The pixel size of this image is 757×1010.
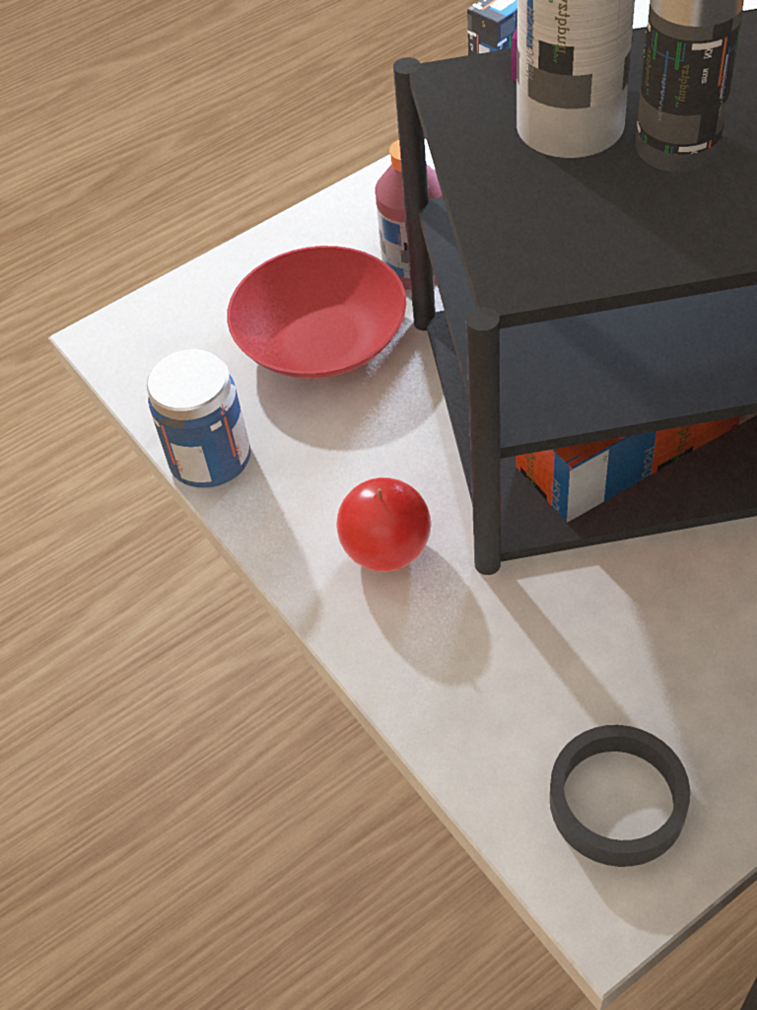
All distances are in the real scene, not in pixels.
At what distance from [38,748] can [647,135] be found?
4.395 feet

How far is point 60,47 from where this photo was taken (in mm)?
2935

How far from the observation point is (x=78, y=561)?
205.4 centimetres

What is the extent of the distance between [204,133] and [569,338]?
1920 mm

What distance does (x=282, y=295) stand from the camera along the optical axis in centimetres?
120.6

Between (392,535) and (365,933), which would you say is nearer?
(392,535)

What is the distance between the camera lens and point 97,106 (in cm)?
278.9

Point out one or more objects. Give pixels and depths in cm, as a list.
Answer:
- bowl (316,311): 120.4 cm

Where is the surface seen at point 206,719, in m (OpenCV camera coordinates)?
(-0.249, 0.311, 1.865)

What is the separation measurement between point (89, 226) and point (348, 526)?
175.2 cm

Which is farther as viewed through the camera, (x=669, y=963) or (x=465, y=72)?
(x=669, y=963)

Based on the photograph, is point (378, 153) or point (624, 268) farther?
point (378, 153)

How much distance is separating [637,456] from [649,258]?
22.4cm

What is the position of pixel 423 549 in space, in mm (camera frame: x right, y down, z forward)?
(35, 35, 1007)

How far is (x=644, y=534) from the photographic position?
102.4 cm

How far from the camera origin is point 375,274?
1.190 m

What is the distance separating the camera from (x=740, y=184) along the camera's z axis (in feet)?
2.826

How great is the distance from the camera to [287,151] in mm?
2642
